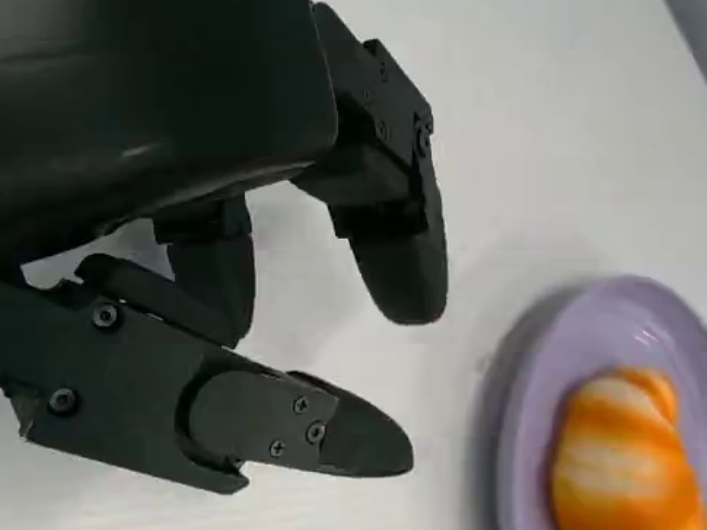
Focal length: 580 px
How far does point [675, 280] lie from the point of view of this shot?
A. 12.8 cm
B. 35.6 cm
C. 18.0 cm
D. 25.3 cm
B.

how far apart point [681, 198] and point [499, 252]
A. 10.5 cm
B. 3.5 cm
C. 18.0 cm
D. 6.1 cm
C.

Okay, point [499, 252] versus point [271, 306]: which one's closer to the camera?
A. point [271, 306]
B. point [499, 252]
A.

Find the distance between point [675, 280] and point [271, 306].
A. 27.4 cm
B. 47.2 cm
A.

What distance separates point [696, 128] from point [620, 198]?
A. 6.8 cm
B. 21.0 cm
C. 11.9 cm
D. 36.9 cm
C.

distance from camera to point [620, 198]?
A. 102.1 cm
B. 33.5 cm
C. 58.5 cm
B.

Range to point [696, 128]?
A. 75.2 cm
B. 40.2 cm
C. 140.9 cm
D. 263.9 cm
B.

